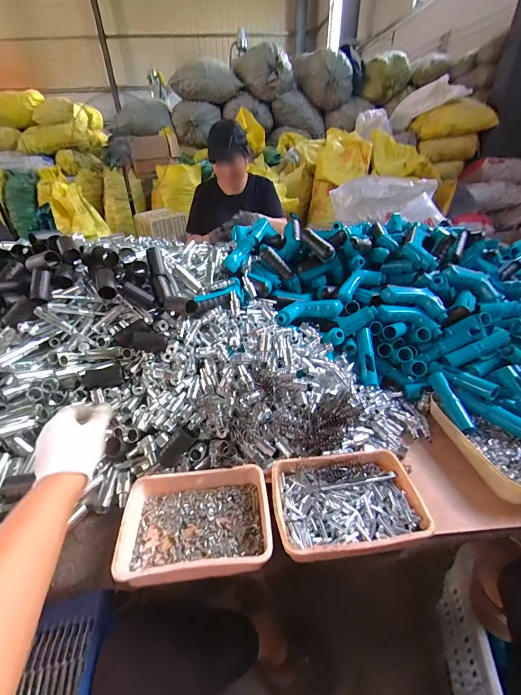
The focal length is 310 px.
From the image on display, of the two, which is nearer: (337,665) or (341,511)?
(341,511)

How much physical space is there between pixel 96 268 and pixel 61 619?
0.66 m

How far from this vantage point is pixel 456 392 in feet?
1.93

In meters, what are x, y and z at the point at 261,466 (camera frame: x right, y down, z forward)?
(0.001, 0.192, 0.499)

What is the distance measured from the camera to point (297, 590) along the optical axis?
89.2cm

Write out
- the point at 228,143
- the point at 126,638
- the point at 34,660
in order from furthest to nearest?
the point at 228,143
the point at 34,660
the point at 126,638

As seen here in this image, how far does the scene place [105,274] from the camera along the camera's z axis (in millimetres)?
607

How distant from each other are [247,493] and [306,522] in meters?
0.11

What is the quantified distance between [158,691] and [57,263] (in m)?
0.72

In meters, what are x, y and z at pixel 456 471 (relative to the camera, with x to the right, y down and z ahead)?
(0.340, 0.214, 0.536)

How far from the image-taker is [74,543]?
0.45 meters

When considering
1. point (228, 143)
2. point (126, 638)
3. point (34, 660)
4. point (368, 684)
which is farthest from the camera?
point (228, 143)

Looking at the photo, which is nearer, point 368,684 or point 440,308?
point 440,308

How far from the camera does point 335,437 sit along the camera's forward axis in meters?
0.52

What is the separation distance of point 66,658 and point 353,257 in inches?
38.13

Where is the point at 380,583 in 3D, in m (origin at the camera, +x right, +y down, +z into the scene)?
(0.341, 0.667, 0.875)

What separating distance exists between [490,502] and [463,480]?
1.79 inches

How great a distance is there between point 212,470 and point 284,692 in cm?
62.6

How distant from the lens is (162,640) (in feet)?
1.58

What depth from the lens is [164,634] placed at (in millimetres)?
486

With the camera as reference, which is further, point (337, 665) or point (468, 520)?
point (337, 665)

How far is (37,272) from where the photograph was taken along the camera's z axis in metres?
0.59

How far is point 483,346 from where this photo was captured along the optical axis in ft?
2.04
